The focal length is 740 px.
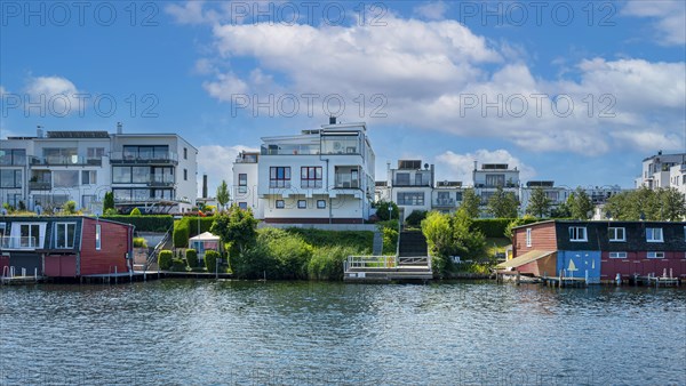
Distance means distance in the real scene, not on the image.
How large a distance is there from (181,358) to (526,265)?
3681 cm

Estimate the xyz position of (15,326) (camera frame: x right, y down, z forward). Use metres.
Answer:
(-15.22, 6.19, 34.34)

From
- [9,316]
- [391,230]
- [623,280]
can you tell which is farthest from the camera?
[391,230]

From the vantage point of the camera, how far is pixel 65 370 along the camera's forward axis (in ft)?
85.2

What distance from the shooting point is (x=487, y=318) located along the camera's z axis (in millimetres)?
37969

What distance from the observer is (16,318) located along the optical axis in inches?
1443

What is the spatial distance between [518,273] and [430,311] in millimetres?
18020

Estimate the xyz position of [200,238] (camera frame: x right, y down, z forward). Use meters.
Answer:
(-12.11, 3.84, 62.91)

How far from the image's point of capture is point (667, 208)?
78.6m

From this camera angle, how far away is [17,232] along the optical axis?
5484 centimetres

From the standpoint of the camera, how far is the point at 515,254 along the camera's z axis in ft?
217

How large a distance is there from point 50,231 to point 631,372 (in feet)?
139

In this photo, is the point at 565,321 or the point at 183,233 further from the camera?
the point at 183,233

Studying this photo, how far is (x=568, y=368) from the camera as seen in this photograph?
88.9 ft

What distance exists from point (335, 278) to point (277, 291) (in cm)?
935

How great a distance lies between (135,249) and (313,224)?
53.4 ft

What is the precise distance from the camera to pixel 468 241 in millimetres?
63844

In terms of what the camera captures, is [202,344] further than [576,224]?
No

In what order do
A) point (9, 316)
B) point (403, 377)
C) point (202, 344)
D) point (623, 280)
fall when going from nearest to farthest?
point (403, 377)
point (202, 344)
point (9, 316)
point (623, 280)

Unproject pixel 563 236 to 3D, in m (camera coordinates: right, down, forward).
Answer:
(17.05, 3.41, 57.25)

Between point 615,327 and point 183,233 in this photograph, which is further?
point 183,233

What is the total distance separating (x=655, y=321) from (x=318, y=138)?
142 feet

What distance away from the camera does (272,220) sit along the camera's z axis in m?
72.7
